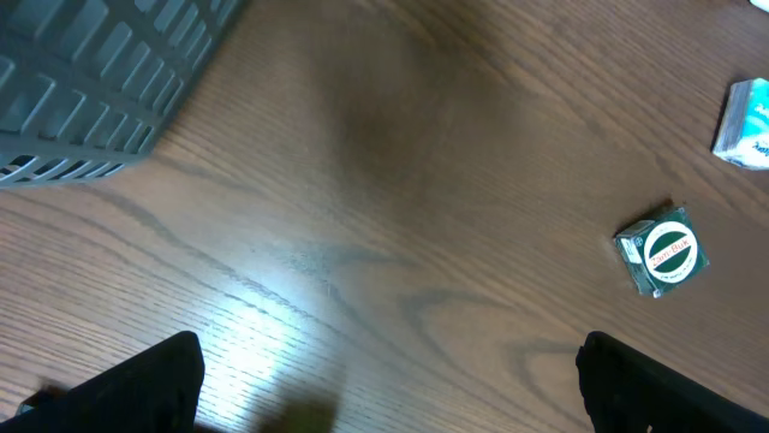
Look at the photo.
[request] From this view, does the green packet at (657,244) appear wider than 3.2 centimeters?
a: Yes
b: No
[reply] a
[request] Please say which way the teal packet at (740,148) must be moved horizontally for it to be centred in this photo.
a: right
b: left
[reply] b
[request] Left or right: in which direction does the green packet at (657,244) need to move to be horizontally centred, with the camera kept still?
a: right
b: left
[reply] b
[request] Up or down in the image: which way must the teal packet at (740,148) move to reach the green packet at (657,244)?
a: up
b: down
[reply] b
